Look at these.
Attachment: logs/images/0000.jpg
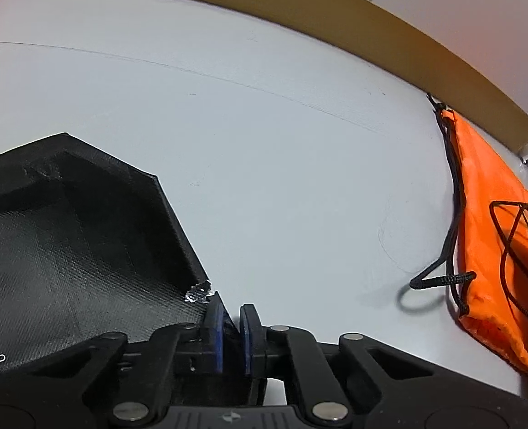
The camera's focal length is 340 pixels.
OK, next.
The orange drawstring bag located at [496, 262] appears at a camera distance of 0.279 m.
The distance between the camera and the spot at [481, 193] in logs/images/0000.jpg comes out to 0.344 m.
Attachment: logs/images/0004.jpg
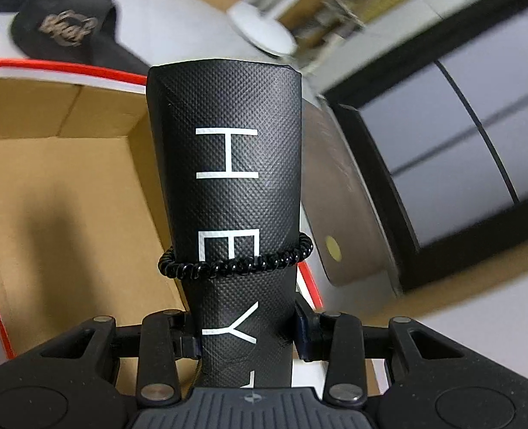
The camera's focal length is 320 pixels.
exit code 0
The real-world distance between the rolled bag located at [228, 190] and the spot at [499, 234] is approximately 0.871 m.
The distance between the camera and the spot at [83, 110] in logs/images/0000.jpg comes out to 0.210 m.
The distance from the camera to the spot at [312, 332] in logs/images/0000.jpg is 0.176 m.
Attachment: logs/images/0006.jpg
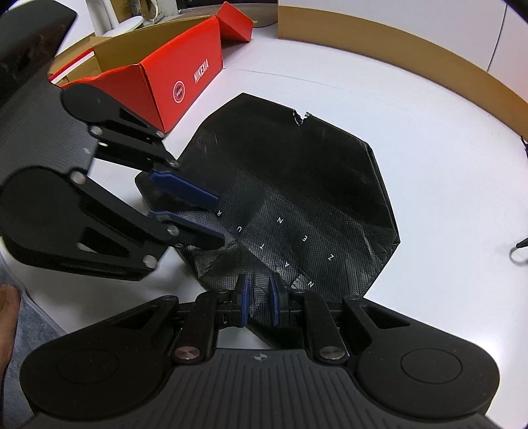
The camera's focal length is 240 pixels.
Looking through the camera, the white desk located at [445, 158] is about 0.248 m away.
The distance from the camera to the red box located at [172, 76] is 0.239 m.
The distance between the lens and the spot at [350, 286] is 0.152 m.
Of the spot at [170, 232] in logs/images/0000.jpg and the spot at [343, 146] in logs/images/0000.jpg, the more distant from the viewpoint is the spot at [343, 146] in logs/images/0000.jpg.
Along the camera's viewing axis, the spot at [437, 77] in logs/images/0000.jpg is 0.475 m out.
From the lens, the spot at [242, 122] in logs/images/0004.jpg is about 0.081 m away.
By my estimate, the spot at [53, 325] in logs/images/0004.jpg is 0.215 m from the camera.
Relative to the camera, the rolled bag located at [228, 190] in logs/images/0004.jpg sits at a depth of 0.085 m.
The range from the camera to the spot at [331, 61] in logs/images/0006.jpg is 0.388 m.
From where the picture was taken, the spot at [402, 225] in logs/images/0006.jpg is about 0.201 m away.
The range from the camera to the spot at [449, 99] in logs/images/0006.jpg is 0.338 m.
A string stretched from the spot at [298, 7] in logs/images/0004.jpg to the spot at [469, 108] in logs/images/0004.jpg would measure 0.650 m.
